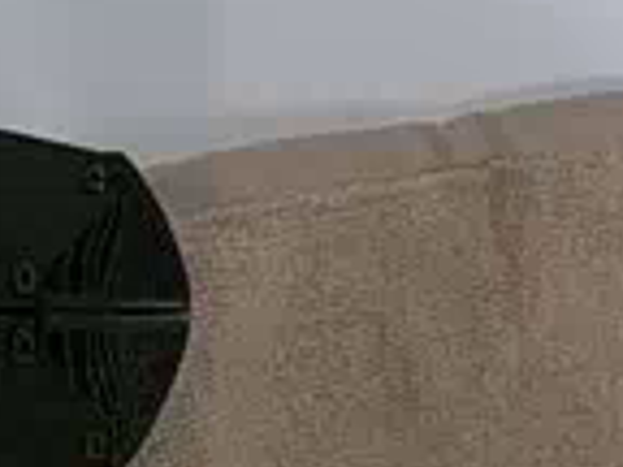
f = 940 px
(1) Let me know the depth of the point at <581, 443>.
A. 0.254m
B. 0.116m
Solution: A
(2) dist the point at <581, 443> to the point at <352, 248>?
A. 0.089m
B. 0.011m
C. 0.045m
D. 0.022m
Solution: A
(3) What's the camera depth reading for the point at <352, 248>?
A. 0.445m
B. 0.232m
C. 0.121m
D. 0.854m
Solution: B
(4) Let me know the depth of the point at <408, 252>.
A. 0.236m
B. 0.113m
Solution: A
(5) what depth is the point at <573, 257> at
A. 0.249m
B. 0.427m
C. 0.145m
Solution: A
